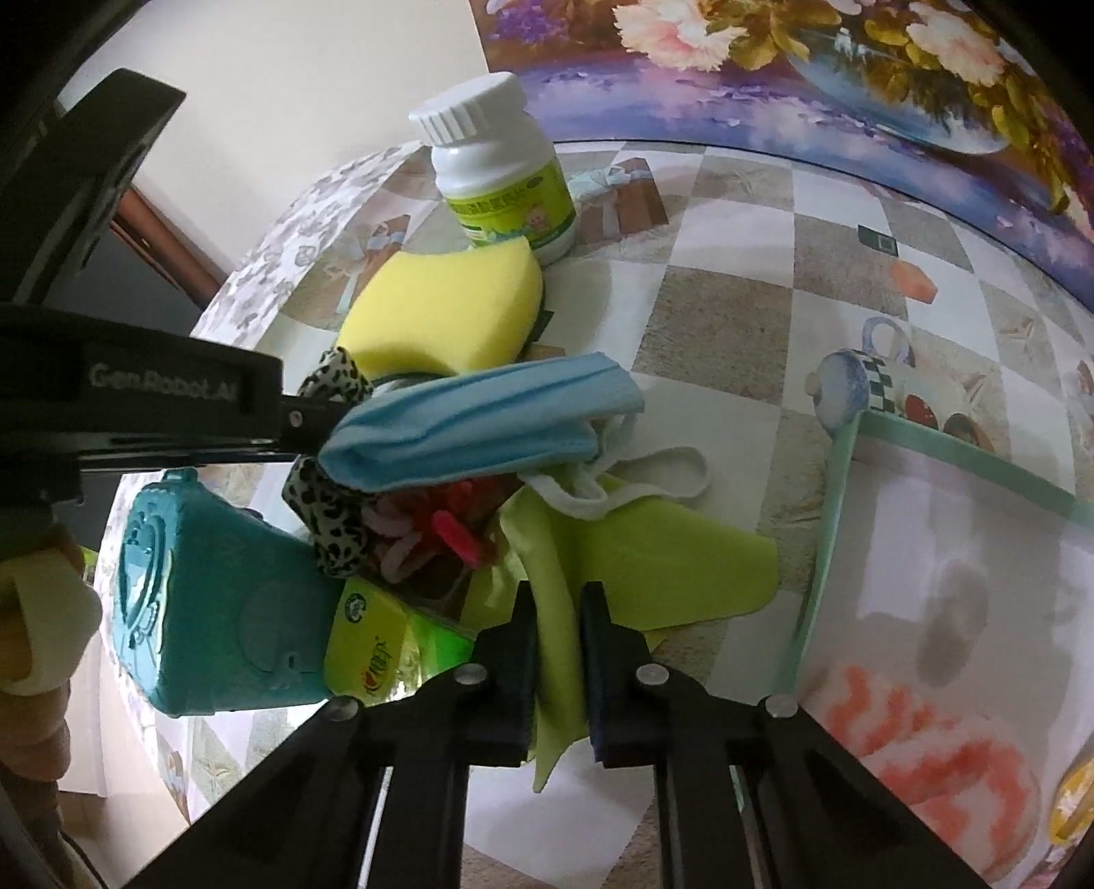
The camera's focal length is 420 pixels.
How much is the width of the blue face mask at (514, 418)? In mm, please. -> 29
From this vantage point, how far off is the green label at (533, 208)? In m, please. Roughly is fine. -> 0.17
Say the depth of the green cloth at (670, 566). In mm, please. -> 127
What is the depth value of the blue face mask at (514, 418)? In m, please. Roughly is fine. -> 0.11
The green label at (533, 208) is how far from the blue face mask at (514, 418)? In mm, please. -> 124
